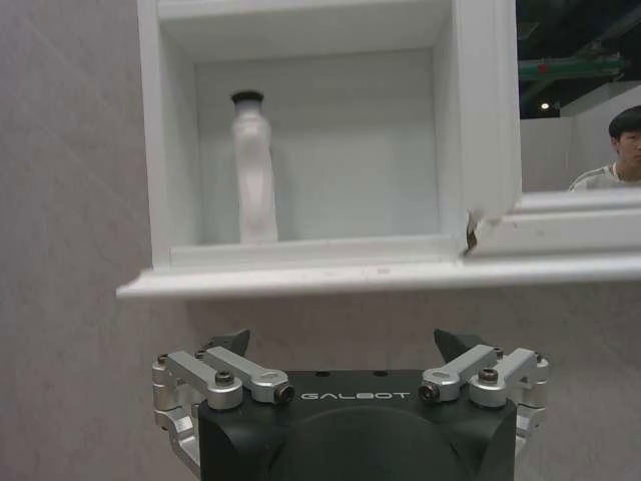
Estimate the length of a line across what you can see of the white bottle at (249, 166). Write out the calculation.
Real size ≈ 3.3 cm
Edge pixels: (236, 168), (270, 165)
Apparent size = √((270 − 236)² + (168 − 165)²) = 34 px
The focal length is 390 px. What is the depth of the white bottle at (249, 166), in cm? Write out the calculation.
Depth = focal length × real size ÷ apparent size = 390 × 3.3 ÷ 34 = 37.9 cm
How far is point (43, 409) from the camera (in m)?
0.47
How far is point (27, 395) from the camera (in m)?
0.47
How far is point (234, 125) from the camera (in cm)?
38.2
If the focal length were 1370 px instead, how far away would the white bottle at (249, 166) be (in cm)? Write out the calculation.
Depth = focal length × real size ÷ apparent size = 1370 × 3.3 ÷ 34 = 133.0 cm
